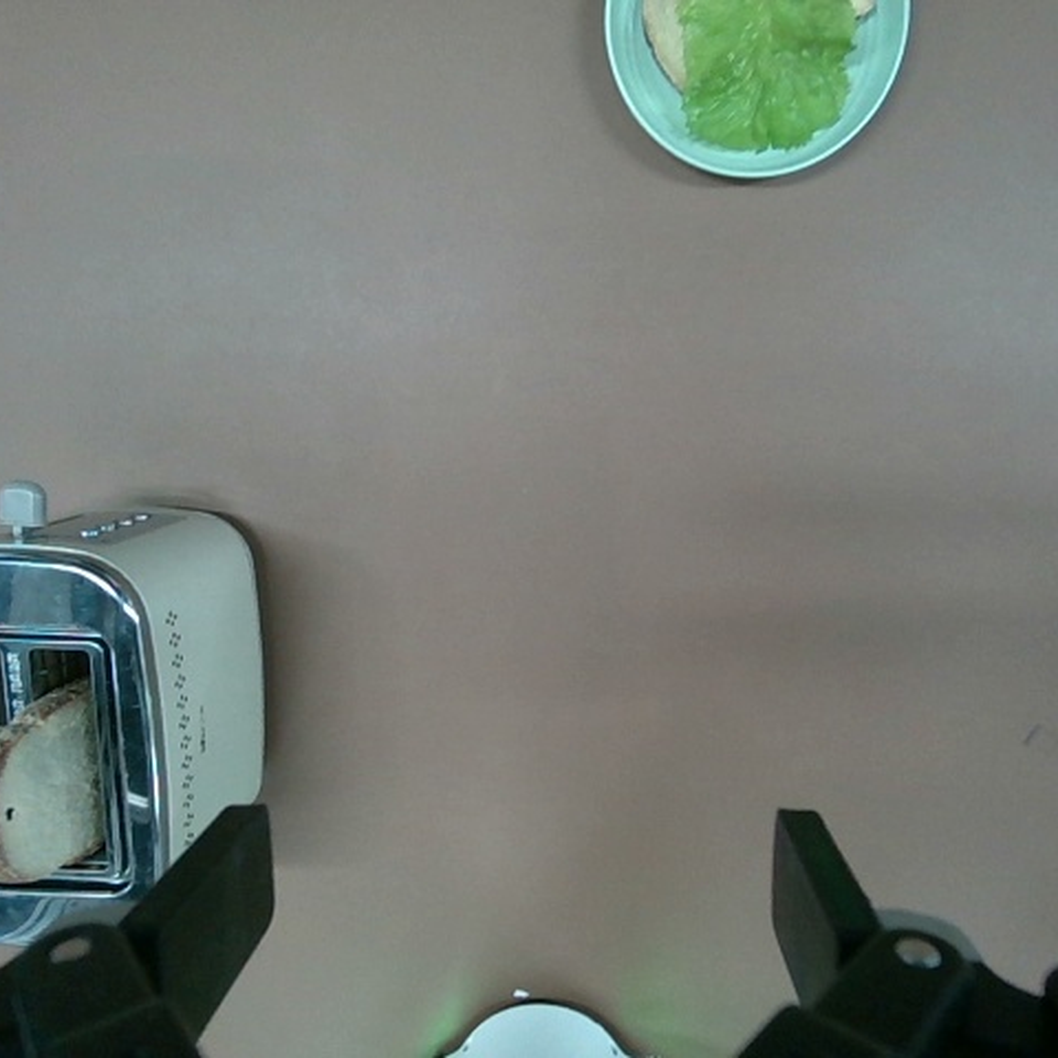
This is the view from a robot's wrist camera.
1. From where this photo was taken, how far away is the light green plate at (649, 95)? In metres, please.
0.575 m
